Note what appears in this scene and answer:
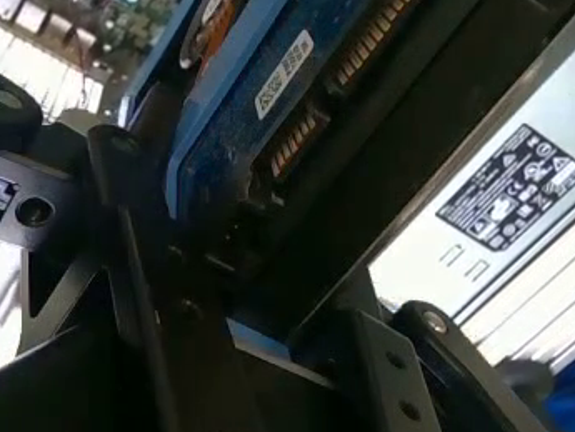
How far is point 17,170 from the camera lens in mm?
103

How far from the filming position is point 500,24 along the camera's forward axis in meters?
0.09

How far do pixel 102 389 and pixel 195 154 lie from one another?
0.06 m

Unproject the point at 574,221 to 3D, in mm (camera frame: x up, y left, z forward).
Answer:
(-2, -151, 377)

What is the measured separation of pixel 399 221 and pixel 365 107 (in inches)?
0.74

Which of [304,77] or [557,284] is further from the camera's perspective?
[557,284]

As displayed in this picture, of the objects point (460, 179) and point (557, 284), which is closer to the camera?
point (460, 179)

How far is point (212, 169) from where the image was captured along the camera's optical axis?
4.70 inches

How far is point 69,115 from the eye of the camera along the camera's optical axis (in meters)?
0.12

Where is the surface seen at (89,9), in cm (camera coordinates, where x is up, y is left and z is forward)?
(13.6, 13.0, 41.5)

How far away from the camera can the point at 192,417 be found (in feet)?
0.23

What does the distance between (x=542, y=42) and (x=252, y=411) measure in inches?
2.41

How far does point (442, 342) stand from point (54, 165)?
75 mm

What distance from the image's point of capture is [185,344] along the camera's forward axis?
0.08 m

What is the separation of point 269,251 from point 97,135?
37 mm

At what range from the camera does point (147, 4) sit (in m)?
0.42

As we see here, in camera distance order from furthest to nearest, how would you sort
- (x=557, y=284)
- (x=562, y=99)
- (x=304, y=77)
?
1. (x=557, y=284)
2. (x=562, y=99)
3. (x=304, y=77)

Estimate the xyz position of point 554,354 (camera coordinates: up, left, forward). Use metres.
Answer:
(-0.133, -0.255, 0.690)

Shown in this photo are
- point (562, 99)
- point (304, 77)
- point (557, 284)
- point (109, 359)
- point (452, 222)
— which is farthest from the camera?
point (557, 284)

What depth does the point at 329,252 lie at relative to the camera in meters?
0.11

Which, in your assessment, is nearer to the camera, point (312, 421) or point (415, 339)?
point (312, 421)

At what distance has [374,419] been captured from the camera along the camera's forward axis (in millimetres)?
90

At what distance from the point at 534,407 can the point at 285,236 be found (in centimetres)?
64.4
